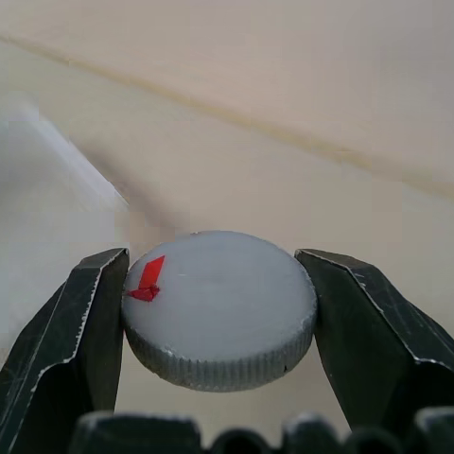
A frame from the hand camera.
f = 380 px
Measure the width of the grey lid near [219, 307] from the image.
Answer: 4.3 cm
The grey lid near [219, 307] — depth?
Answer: 8.3 cm
